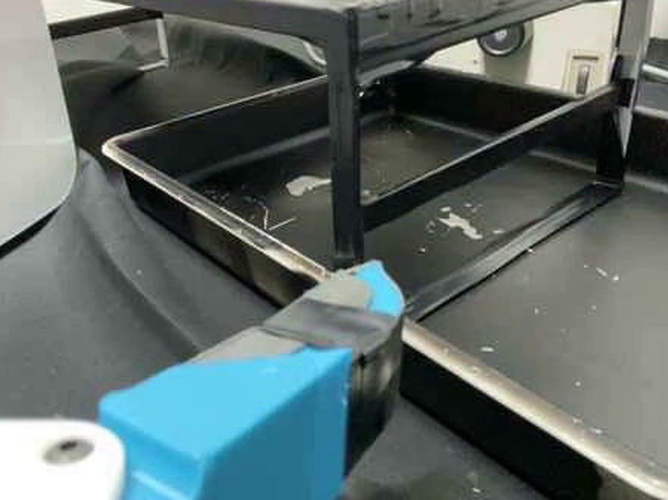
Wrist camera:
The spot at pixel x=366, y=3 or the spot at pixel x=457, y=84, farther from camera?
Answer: the spot at pixel x=457, y=84
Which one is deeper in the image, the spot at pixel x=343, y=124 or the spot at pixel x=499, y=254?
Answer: the spot at pixel x=499, y=254
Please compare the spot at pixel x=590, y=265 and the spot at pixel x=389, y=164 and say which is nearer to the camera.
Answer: the spot at pixel x=590, y=265
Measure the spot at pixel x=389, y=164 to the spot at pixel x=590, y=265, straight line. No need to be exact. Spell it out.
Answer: one hundred seventy millimetres
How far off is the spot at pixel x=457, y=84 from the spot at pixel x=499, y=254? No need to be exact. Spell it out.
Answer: two hundred three millimetres
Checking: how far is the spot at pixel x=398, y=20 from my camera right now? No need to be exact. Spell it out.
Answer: two hundred fifty-six millimetres
